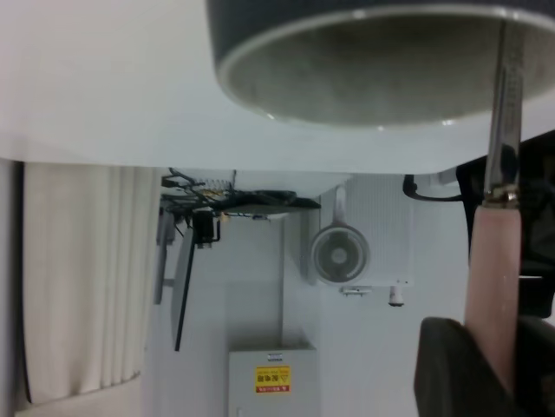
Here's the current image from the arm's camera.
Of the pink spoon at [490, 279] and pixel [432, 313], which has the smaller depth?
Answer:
Between the pink spoon at [490, 279] and pixel [432, 313], the one more in the foreground is the pink spoon at [490, 279].
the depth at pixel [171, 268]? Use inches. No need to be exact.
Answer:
In this image, the depth of pixel [171, 268] is roughly 90 inches.
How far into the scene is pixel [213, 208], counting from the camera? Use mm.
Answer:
The range from the camera to pixel [213, 208] is 2025 millimeters.
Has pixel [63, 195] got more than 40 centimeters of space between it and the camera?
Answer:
Yes
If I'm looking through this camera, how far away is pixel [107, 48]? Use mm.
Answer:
The distance between the lens and pixel [107, 48] is 342 millimeters.
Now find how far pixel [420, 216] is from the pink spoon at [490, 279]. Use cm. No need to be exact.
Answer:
The pink spoon at [490, 279] and pixel [420, 216] are 313 centimeters apart.
